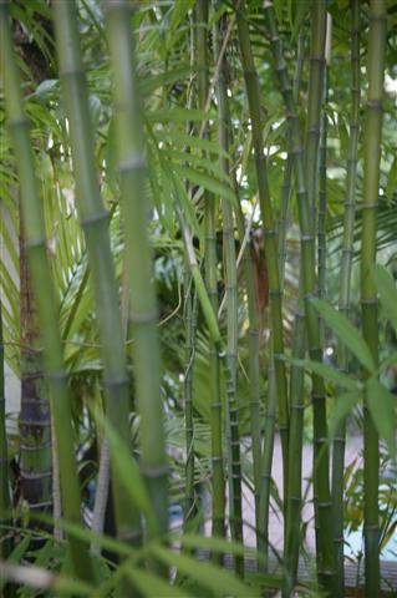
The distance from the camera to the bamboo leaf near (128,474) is 5.8 ft.
